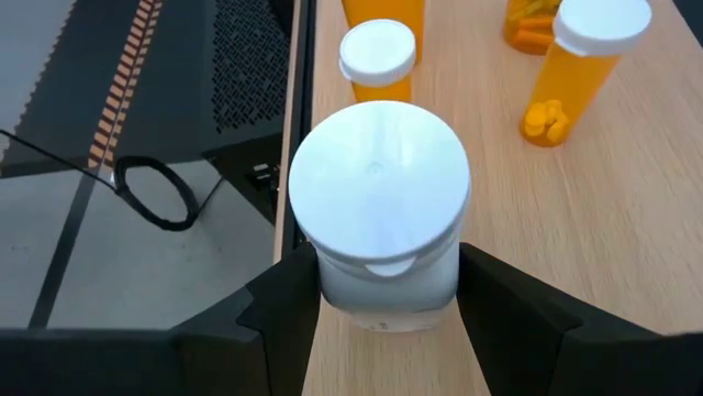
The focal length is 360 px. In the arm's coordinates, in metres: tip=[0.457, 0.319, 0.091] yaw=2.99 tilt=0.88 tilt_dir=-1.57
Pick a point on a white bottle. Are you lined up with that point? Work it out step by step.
White bottle: pixel (378, 198)
Spot straight below the gripper: (387, 263)
Gap right in the image: about 0.003 m
Gap up in the image: about -0.002 m
Image right, in the arm's axes = (cos(yaw), sin(yaw)) = (cos(2.99), sin(2.99)) = (-0.989, 0.151)
Image up, in the arm's axes = (-sin(yaw), cos(yaw)) = (-0.151, -0.989)
Move = gap right * image right + gap up * image up = 0.003 * (-0.989, 0.151) + (-0.002) * (-0.151, -0.989) = (-0.003, 0.002) m
New position = tip + move = (0.457, 0.319) + (-0.003, 0.002) = (0.454, 0.321) m
Length of the move = sqrt((-0.003)^2 + 0.002^2) = 0.004 m
Lined up (within 0.02 m)? 0.004 < 0.02, so yes
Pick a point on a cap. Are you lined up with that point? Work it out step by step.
Cap: pixel (328, 288)
Spot straight below the gripper: (387, 263)
Gap right in the image: about -0.014 m
Gap up in the image: about -0.011 m
Image right, in the arm's axes = (cos(yaw), sin(yaw)) = (cos(2.99), sin(2.99)) = (-0.989, 0.151)
Image up, in the arm's axes = (-sin(yaw), cos(yaw)) = (-0.151, -0.989)
Move = gap right * image right + gap up * image up = -0.014 * (-0.989, 0.151) + (-0.011) * (-0.151, -0.989) = (0.016, 0.009) m
New position = tip + move = (0.457, 0.319) + (0.016, 0.009) = (0.473, 0.328) m
Length of the move = sqrt(0.016^2 + 0.009^2) = 0.018 m
Lined up (within 0.02 m)? 0.018 < 0.02, so yes
